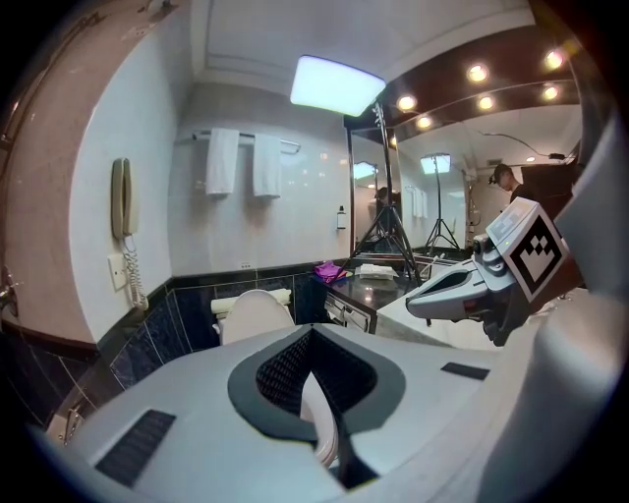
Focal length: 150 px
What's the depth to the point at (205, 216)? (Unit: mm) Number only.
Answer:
659
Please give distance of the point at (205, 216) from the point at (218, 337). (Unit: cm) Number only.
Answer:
69.9
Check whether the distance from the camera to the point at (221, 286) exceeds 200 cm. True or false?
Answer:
false
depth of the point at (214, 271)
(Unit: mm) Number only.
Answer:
706
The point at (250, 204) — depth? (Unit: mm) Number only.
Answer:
759
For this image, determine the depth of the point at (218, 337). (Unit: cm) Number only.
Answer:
73.1
